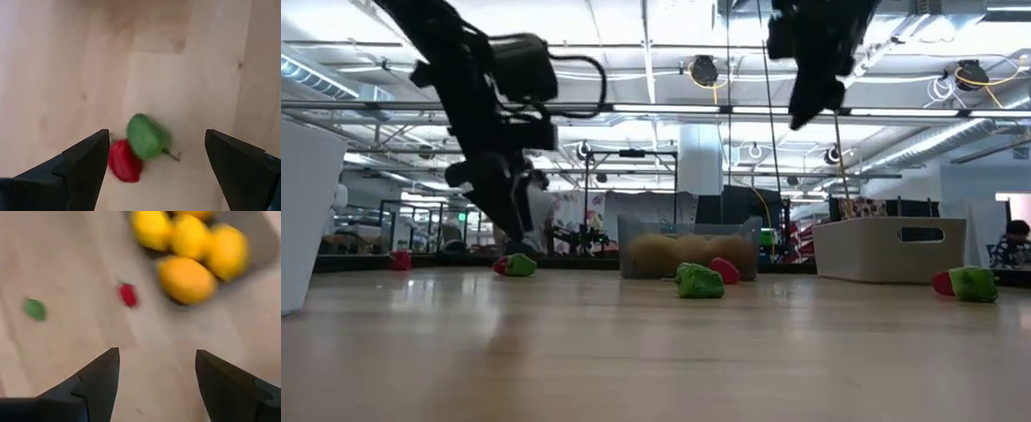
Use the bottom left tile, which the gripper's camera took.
Along the approach axis only, how far from the fingertips to the dark bin at (265, 252)?
A: 24.2 centimeters
B: 16.3 centimeters
Answer:
B: 16.3 centimeters
For the fingers to point straight at the dark bin at (265, 252), how much horizontal and vertical travel is needed?
A: 14.0 centimeters left, 5.0 centimeters down
B: 14.0 centimeters left, 5.0 centimeters up
C: 14.0 centimeters right, 5.0 centimeters down
D: 14.0 centimeters right, 5.0 centimeters up
Answer:
D: 14.0 centimeters right, 5.0 centimeters up
